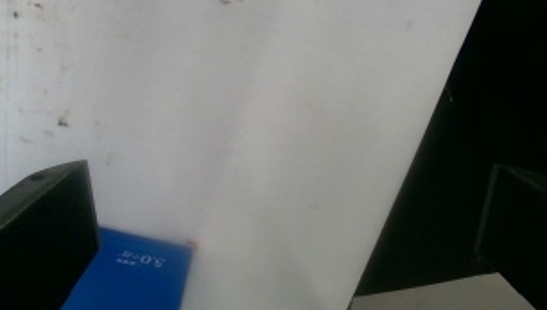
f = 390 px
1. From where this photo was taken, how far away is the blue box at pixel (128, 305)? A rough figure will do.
Close to 9 inches.
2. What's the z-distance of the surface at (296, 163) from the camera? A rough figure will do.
Depth: 12 inches.
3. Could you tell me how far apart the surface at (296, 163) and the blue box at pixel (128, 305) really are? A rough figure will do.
Roughly 6 inches in a straight line.
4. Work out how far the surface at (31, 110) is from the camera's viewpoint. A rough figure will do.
Depth: 10 inches.
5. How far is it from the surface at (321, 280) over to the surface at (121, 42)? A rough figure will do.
I'd say 10 inches.
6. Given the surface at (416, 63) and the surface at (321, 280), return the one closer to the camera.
The surface at (416, 63), by the look of it.
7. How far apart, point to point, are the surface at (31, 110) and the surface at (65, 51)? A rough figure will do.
Looks like 2 inches.
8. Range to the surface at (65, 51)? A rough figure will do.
Close to 10 inches.
